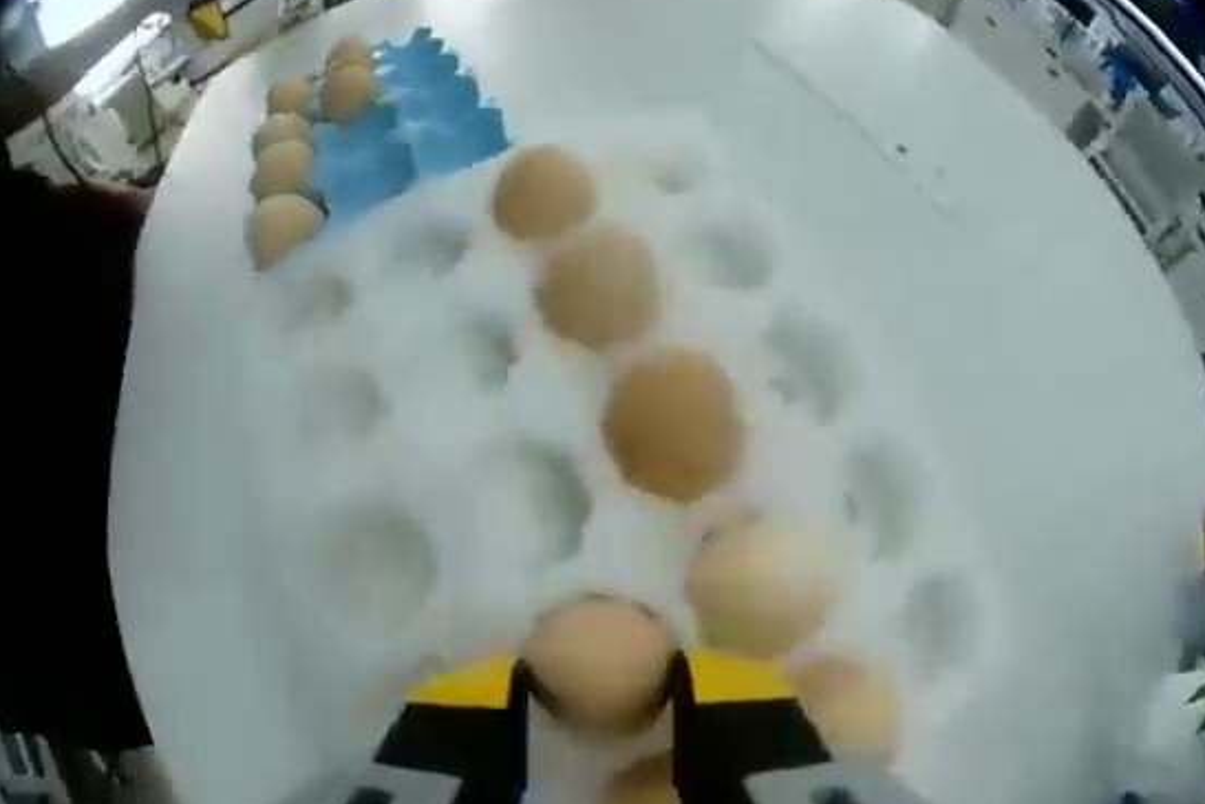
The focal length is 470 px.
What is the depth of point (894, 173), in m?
0.216
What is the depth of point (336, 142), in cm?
18.7
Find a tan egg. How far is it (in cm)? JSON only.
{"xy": [672, 425], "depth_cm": 12.3}
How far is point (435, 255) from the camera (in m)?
0.157
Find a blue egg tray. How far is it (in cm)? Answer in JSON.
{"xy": [431, 127], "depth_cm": 18.8}
